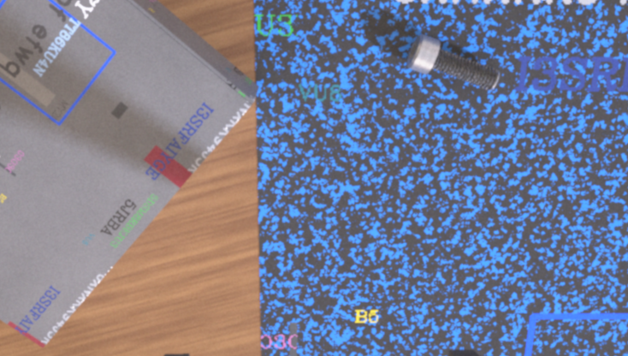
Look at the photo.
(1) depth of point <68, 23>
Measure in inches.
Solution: 7.6 in
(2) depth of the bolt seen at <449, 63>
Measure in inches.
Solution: 8.5 in
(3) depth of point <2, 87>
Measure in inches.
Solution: 7.8 in
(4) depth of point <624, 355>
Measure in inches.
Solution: 10.5 in
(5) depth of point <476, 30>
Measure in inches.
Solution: 8.8 in
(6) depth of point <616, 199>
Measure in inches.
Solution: 9.6 in
